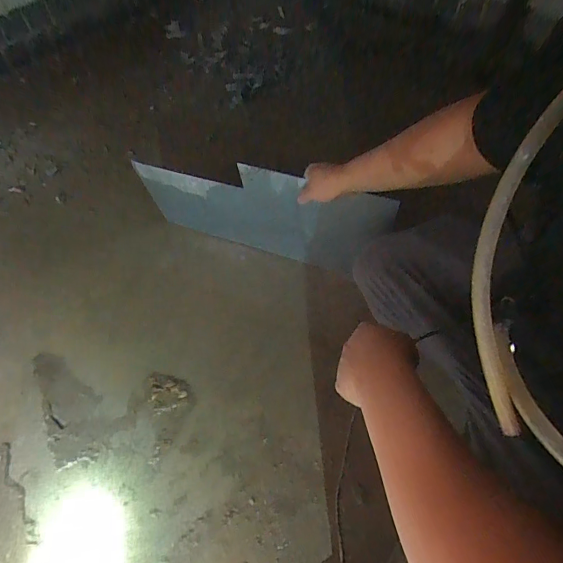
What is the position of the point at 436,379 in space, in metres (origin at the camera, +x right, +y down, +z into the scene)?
(0.196, 0.124, 0.492)

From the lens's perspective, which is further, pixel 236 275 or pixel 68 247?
pixel 68 247

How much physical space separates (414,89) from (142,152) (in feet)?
3.06

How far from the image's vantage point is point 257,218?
3.062 ft

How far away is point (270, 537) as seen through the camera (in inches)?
27.88

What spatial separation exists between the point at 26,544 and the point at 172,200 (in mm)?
783

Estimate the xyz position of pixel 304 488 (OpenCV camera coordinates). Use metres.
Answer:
(0.044, 0.397, 0.748)

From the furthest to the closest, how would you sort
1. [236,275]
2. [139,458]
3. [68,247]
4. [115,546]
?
[68,247], [236,275], [139,458], [115,546]

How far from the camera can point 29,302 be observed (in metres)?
0.97

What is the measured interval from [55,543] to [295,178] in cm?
80.5

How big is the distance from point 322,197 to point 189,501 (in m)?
0.62

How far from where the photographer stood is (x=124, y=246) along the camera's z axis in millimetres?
1237

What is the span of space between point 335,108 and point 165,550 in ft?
2.86

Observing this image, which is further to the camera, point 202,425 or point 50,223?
point 50,223

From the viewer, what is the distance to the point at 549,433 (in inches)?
8.01

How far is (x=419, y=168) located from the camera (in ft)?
1.83

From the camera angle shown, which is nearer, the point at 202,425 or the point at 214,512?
the point at 214,512

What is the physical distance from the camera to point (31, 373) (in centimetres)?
88.2

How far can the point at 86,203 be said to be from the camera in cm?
117.4

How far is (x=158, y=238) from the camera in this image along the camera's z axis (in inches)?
47.74

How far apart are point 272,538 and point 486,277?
0.67m

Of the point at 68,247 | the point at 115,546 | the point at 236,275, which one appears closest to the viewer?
the point at 115,546

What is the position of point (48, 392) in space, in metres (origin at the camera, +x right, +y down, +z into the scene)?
(-0.514, 0.245, 0.862)
